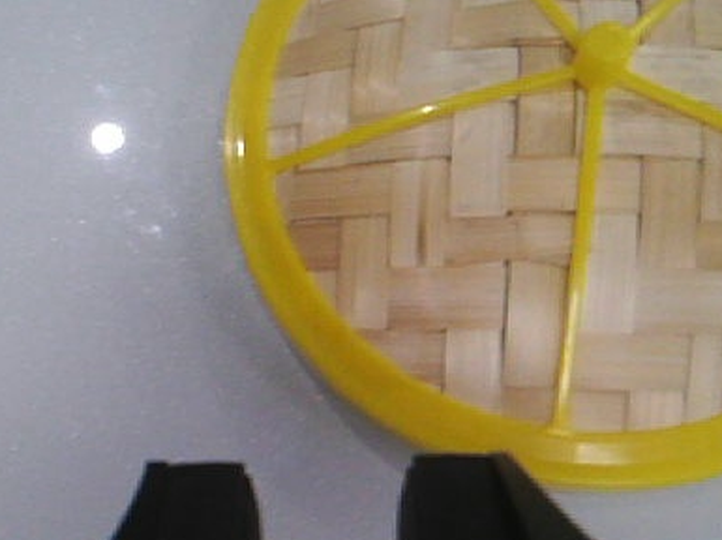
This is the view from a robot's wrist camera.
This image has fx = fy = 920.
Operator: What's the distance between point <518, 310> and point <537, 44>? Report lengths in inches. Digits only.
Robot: 3.1
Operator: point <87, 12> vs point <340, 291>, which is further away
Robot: point <87, 12>
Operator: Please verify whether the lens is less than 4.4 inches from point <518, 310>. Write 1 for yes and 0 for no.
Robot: 0
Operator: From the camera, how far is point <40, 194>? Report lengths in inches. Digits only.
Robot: 11.8
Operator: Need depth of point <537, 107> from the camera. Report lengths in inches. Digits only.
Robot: 10.3
